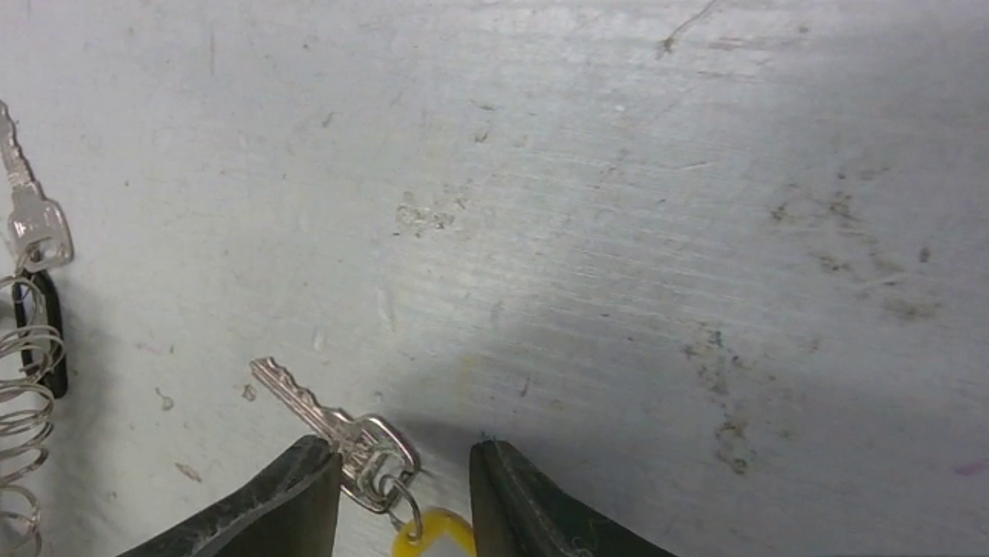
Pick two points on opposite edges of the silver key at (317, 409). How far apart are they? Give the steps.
True size ≈ 5.0 cm
Opposite edges: (266, 357), (399, 491)
Size in pixels = √((399 - 266)² + (491 - 357)²) = 189 px
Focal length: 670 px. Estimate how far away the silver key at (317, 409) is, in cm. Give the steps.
Distance from the camera = focal length × true size / size in pixels = 670 × 5.0 / 189 = 17.7 cm
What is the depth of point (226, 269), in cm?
17.4
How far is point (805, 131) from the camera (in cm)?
10.3
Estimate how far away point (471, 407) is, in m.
0.150
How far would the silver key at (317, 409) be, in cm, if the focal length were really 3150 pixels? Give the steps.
Distance from the camera = focal length × true size / size in pixels = 3150 × 5.0 / 189 = 83.3 cm
